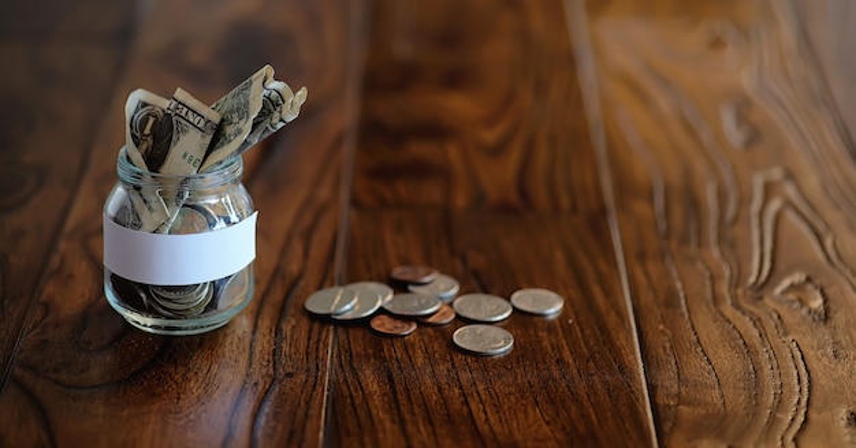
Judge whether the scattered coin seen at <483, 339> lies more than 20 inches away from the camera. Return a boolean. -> true
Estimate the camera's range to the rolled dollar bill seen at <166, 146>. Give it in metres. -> 0.729 metres
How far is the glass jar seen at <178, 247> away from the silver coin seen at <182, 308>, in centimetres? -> 3.1 centimetres
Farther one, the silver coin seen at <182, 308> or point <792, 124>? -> point <792, 124>
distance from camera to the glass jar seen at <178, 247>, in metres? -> 0.725 metres
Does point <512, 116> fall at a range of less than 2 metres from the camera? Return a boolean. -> true
